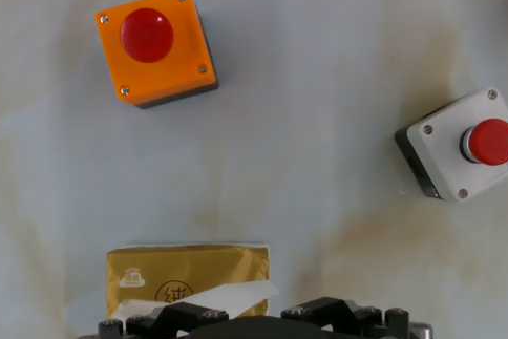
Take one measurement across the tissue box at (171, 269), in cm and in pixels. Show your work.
Physical size ≈ 13.7 cm
Edge pixels: (107, 285), (265, 246)
Size in pixels = √((265 − 107)² + (285 − 246)²) = 163 px
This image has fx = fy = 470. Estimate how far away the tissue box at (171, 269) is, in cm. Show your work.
Depth = focal length × physical size / size in pixels = 470 × 13.7 / 163 = 39.5 cm
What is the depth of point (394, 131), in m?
0.449
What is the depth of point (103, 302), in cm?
44.8
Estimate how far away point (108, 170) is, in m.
0.446
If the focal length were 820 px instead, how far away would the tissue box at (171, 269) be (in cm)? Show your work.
Depth = focal length × physical size / size in pixels = 820 × 13.7 / 163 = 68.9 cm
